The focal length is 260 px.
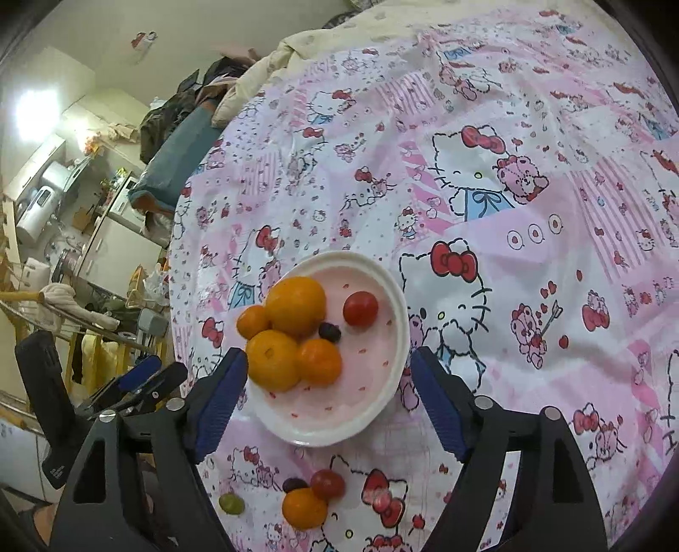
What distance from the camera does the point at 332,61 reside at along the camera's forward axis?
0.479 m

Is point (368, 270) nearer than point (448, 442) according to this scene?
No

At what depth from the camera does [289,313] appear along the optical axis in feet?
0.839

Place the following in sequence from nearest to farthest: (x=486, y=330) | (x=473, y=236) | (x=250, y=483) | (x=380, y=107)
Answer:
1. (x=486, y=330)
2. (x=473, y=236)
3. (x=250, y=483)
4. (x=380, y=107)

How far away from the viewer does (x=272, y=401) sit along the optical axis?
0.258 metres

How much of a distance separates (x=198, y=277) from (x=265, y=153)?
28.2 cm

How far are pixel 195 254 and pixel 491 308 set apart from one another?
1.648 ft

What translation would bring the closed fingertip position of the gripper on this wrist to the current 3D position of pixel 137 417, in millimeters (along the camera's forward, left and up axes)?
(-66, 67, -10)

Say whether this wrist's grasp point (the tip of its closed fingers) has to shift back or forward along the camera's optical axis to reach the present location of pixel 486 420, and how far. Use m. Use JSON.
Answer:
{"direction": "back", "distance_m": 0.067}

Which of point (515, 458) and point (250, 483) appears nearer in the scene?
point (515, 458)

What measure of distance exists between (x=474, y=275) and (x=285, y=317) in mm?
180

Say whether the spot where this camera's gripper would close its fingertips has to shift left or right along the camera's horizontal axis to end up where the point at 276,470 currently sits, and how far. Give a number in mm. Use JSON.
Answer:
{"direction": "left", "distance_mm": 59}

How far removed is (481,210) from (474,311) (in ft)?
0.314

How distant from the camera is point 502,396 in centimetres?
14.9

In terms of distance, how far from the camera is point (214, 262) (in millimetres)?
419

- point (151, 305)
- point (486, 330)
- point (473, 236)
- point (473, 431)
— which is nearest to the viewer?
point (473, 431)

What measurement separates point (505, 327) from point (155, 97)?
1459 millimetres

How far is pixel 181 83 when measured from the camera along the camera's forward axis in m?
0.805

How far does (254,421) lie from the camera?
0.884 feet

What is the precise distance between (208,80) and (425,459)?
4.808 feet

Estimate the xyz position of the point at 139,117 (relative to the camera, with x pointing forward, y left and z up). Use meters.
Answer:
(2.022, 2.267, 1.976)

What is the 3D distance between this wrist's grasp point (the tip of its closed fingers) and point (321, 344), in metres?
0.105

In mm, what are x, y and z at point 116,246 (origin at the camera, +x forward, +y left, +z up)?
(1881, 2041, 350)

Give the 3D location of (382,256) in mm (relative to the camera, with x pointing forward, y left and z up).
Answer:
(260, -54, 27)

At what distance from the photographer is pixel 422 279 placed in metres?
0.219

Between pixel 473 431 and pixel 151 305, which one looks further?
pixel 151 305

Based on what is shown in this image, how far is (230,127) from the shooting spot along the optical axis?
1.742 feet
